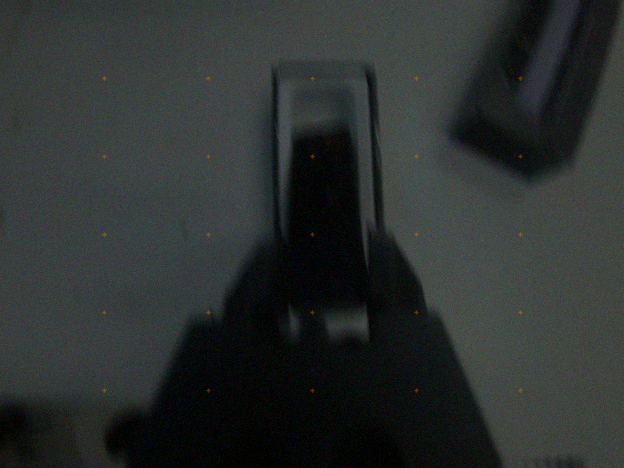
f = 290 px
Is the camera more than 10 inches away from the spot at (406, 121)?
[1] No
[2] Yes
1

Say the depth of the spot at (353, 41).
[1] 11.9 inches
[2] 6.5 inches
2

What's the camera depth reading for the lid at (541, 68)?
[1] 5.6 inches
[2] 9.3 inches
1

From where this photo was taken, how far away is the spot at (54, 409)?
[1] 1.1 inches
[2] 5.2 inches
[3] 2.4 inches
2

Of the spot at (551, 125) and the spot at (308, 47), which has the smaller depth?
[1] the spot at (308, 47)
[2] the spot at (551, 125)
2

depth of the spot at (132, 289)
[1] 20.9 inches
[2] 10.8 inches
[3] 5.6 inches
3

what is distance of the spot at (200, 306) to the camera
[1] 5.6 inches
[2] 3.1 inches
1

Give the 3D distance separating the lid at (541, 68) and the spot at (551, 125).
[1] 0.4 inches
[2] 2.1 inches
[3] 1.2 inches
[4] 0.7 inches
3

